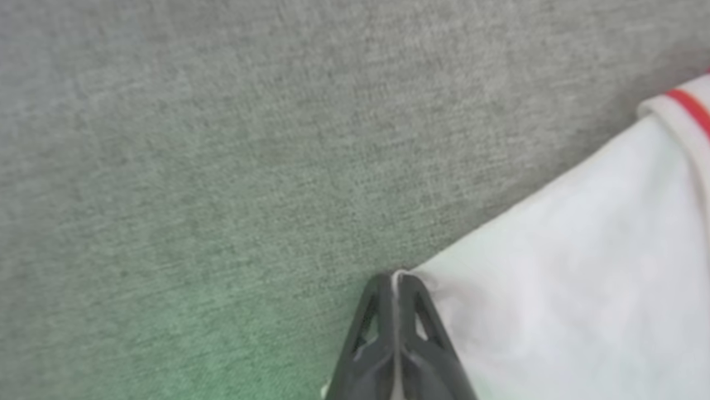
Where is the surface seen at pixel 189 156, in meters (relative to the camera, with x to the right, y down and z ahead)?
(-0.039, -0.010, 0.101)

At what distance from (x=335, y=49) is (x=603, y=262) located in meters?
0.089

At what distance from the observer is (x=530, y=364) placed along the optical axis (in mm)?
101

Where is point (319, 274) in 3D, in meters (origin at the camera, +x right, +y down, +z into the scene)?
(-0.009, 0.018, 0.101)

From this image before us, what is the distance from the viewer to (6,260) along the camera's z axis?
3.94 inches

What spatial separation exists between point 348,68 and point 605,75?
0.222ft

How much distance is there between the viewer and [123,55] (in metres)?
0.101

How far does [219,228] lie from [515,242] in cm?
7.3

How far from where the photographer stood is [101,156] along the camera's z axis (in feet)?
0.330

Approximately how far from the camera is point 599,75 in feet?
0.339

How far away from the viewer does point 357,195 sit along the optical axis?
0.101 m

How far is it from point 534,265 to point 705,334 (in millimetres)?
60

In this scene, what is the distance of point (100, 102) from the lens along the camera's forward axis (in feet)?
0.331

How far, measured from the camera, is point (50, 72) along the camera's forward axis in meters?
0.101

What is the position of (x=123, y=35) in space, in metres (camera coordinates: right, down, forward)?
(-0.053, -0.038, 0.101)

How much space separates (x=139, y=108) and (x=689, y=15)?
0.479ft

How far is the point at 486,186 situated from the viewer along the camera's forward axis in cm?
10.2

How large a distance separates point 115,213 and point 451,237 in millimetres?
80
